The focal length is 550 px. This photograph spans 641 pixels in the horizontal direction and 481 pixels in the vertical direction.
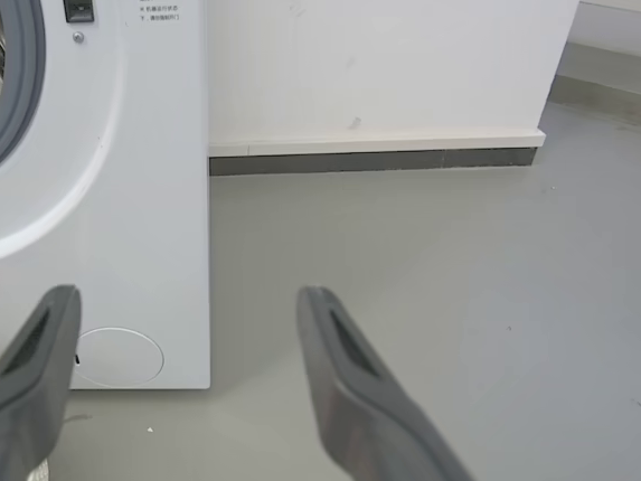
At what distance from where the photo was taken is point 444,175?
1.252m

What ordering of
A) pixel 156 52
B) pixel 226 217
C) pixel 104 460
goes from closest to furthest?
1. pixel 156 52
2. pixel 104 460
3. pixel 226 217

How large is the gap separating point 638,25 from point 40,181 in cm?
165.7

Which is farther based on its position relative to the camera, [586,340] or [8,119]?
[586,340]

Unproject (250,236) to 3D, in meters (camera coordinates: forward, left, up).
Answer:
(1.017, 0.130, 0.008)

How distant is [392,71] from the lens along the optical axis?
1119mm

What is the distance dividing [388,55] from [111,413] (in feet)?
2.648

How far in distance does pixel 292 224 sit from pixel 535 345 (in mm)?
437

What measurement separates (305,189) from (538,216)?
1.404 feet

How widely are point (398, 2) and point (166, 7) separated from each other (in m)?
0.730

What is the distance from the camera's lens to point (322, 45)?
1062mm

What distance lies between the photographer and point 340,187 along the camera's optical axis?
118.4 centimetres

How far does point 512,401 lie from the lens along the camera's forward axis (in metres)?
0.781

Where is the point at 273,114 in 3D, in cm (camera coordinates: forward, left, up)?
(111.8, 9.7, 24.8)

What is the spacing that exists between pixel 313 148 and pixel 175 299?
2.137ft

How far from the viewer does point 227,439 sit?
2.189 feet

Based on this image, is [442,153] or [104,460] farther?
[442,153]

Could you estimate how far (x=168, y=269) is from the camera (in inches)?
21.84

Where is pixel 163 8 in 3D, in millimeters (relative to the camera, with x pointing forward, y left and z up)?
(407, 116, 174)

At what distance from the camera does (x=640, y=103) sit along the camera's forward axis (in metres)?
1.558

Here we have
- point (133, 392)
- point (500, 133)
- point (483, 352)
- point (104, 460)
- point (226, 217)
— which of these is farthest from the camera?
point (500, 133)

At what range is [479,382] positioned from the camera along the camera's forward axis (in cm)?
80.3

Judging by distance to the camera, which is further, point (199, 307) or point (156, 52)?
point (199, 307)
